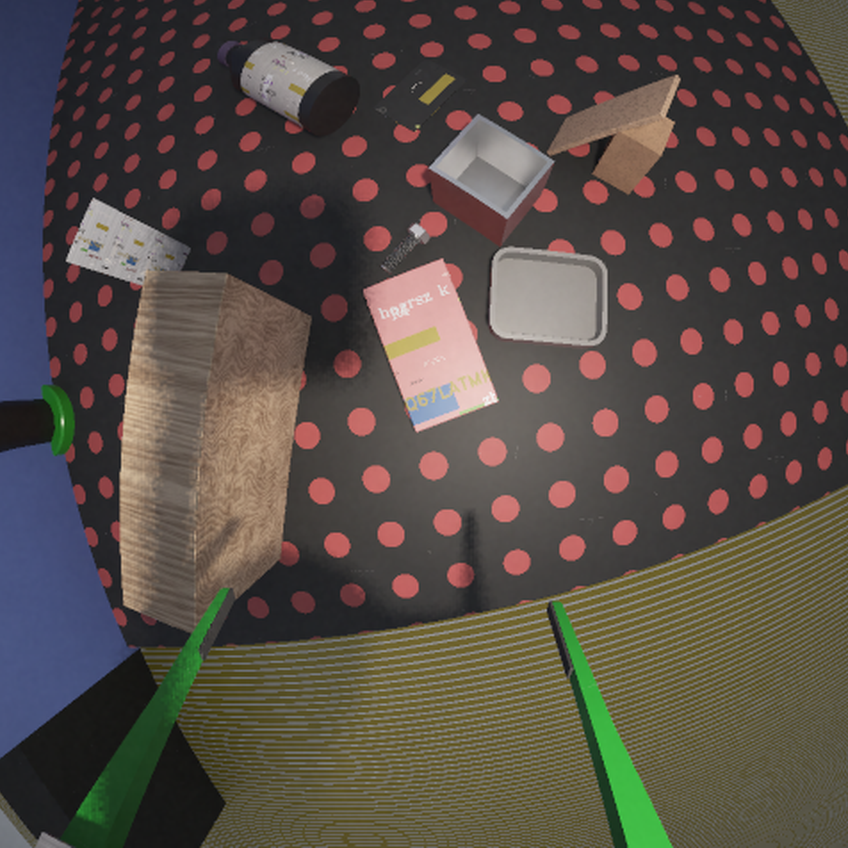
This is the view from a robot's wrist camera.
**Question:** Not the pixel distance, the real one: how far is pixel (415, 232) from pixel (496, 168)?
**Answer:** 10 cm.

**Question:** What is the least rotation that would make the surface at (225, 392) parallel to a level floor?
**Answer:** 90 degrees.

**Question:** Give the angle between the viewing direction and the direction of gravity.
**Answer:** 6 degrees.

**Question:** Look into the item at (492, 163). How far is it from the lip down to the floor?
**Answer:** 6 cm.

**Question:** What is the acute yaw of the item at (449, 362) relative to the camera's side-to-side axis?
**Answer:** 69 degrees.

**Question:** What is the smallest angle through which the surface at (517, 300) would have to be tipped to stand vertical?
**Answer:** 90 degrees.

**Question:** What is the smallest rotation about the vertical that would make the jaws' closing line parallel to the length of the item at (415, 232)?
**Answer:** 49 degrees.

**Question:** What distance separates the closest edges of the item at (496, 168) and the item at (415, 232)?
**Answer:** 3 cm.

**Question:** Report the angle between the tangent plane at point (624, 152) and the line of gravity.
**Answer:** 0 degrees.

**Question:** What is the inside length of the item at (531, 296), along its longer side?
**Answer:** 9 cm.

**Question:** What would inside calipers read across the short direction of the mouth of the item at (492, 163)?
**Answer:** 6 cm.

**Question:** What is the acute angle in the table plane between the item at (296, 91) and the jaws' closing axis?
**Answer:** 39 degrees.

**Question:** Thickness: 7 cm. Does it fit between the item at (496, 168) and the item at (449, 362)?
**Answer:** No.

